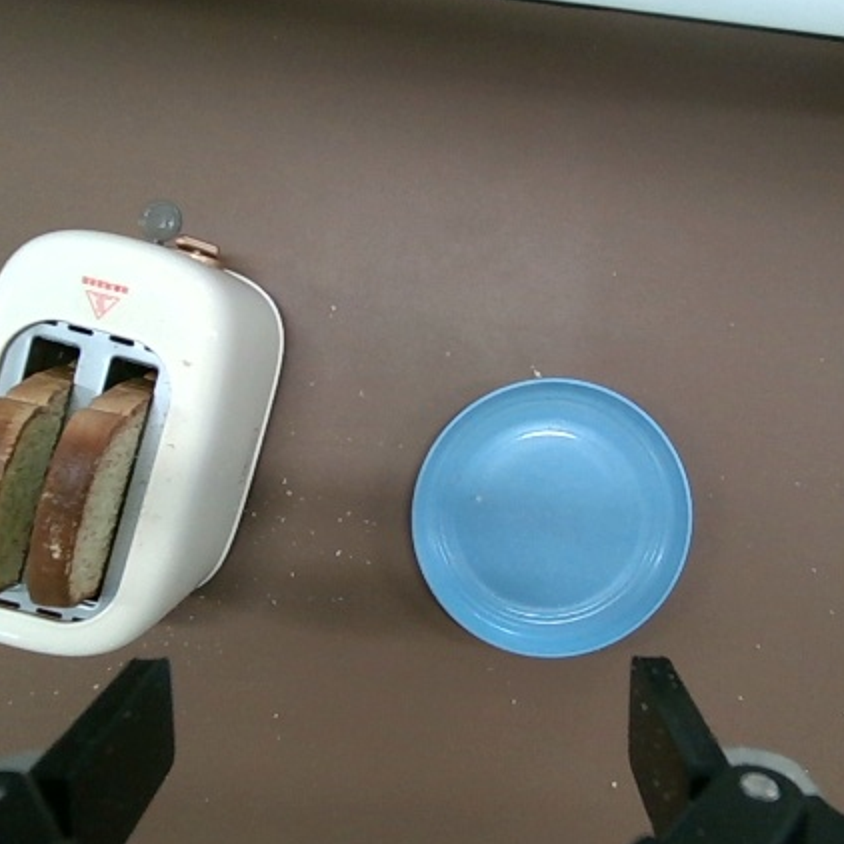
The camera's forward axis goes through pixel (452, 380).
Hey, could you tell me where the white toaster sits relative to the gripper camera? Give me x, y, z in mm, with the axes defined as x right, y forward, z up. [-174, 393, 38]
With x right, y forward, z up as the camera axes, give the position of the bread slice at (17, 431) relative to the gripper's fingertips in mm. [-186, 183, 40]
